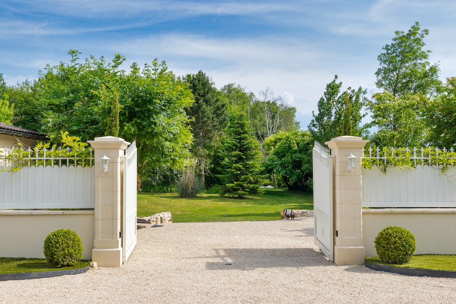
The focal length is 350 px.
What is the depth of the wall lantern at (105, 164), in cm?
605.9
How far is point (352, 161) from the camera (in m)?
6.09
